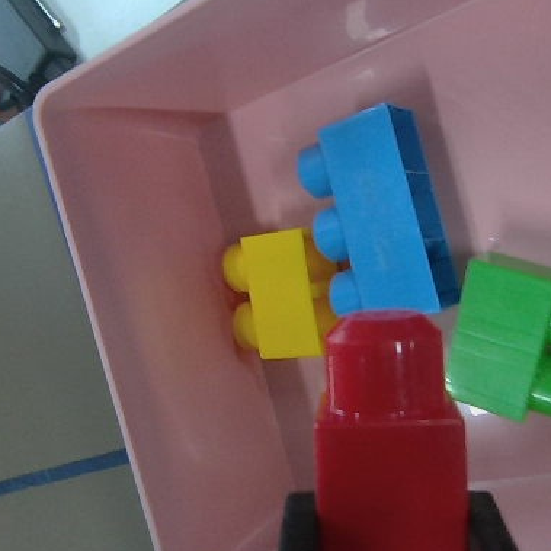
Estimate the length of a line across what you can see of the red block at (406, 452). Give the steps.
Real size: about 3.1 cm
Edge pixels: (316, 456), (464, 451)
Size in pixels = sqrt((464 - 316)^2 + (456 - 451)^2) = 148 px
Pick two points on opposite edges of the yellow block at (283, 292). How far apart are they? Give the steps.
Real size: about 6.2 cm
Edge pixels: (274, 233), (293, 357)
Size in pixels = sqrt((293 - 274)^2 + (357 - 233)^2) = 125 px
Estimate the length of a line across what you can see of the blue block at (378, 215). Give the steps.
Real size: about 6.0 cm
Edge pixels: (312, 232), (435, 201)
Size in pixels = sqrt((435 - 312)^2 + (232 - 201)^2) = 127 px
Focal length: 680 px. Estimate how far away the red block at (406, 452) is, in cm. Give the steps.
Depth = focal length * real size / size in pixels = 680 * 3.1 / 148 = 14.2 cm
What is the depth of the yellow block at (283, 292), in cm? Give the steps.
Depth = focal length * real size / size in pixels = 680 * 6.2 / 125 = 33.7 cm
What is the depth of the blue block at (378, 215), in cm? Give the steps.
Depth = focal length * real size / size in pixels = 680 * 6.0 / 127 = 32.1 cm
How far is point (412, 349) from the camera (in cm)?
14.5
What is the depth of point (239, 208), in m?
0.380
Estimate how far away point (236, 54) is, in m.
0.300
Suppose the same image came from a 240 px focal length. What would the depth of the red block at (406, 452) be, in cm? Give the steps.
Depth = focal length * real size / size in pixels = 240 * 3.1 / 148 = 5.0 cm
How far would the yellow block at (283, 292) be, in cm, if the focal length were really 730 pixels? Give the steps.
Depth = focal length * real size / size in pixels = 730 * 6.2 / 125 = 36.2 cm
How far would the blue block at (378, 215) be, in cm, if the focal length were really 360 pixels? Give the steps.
Depth = focal length * real size / size in pixels = 360 * 6.0 / 127 = 17.0 cm
